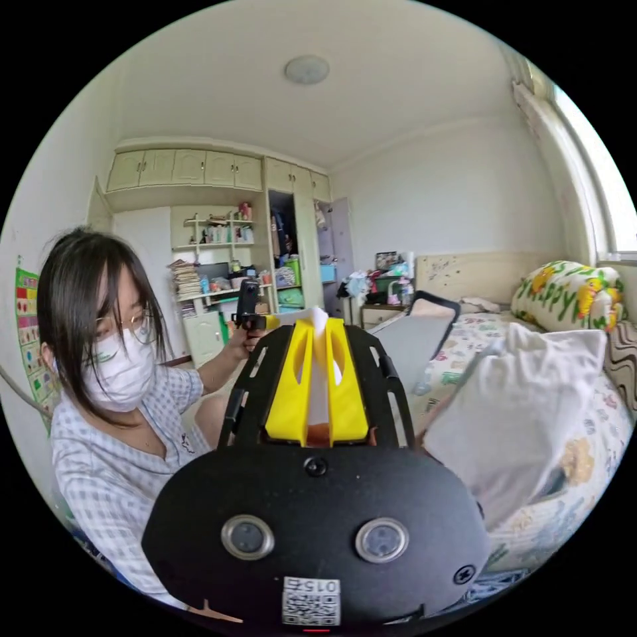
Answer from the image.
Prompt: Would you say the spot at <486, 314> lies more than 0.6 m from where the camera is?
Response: yes

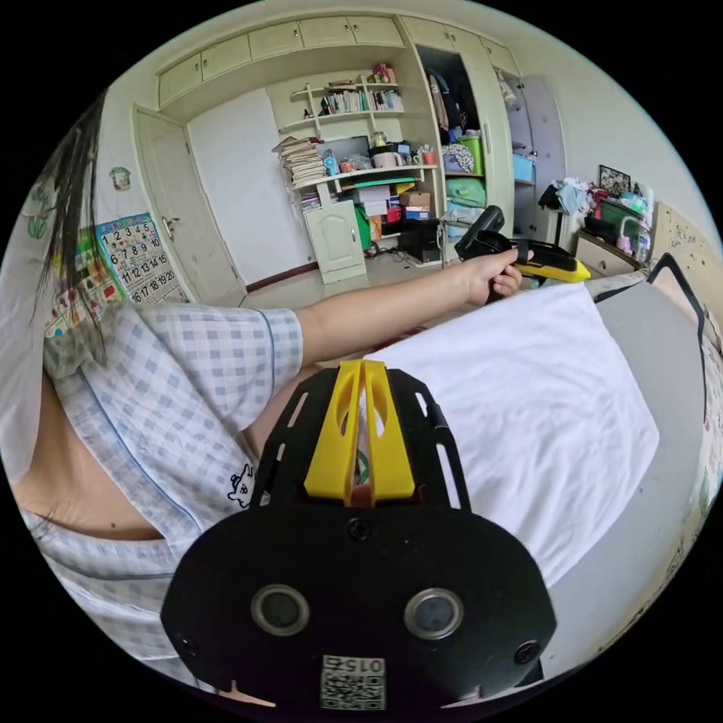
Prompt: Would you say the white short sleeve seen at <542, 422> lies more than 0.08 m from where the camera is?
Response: yes

